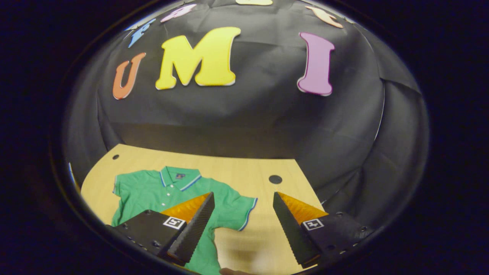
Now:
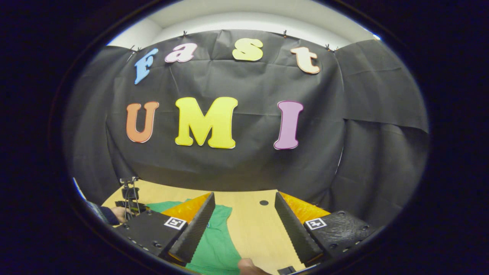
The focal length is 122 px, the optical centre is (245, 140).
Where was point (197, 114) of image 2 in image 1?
[185, 48]
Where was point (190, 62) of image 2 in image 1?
[186, 14]
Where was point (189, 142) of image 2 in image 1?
[171, 83]
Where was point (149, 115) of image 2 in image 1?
[134, 67]
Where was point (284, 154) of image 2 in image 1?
[311, 103]
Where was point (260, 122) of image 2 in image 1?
[275, 52]
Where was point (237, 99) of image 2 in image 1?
[241, 28]
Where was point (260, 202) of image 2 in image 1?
[270, 178]
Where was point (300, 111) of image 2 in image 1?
[331, 50]
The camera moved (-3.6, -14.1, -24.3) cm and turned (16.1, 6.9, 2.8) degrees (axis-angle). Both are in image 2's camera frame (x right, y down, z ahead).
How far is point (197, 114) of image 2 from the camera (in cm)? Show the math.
Match in image 1: (185, 48)
Lens distortion: too large to triangulate
Depth by eye: about 61.3 cm
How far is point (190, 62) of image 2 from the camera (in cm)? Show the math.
Match in image 1: (186, 14)
Lens distortion: too large to triangulate
Depth by eye: about 56.5 cm
